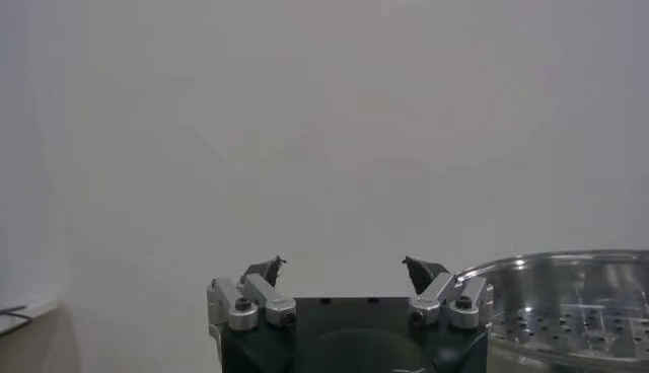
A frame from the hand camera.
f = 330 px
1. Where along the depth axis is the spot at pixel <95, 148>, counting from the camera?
24.6 inches
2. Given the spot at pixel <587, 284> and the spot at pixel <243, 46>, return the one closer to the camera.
The spot at pixel <587, 284>
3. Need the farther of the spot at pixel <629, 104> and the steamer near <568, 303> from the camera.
The spot at pixel <629, 104>
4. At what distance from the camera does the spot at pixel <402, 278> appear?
25.3 inches
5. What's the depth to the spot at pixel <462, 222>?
24.9 inches
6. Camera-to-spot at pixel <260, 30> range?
24.1 inches
